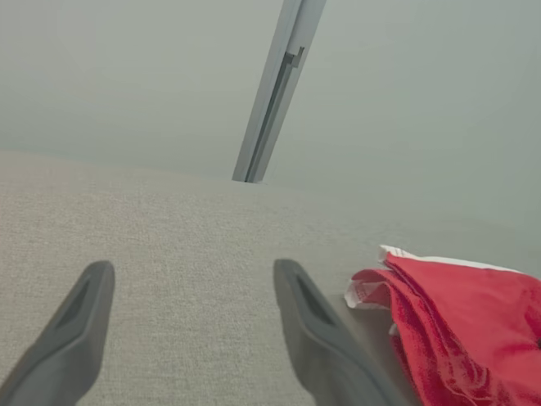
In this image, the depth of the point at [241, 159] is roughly 78 centimeters.
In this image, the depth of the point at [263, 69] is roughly 72 centimeters.
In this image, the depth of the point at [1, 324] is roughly 19 centimeters.
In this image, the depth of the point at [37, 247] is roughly 25 centimeters.
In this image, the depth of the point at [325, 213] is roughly 47 centimeters.
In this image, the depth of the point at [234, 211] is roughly 39 centimeters.
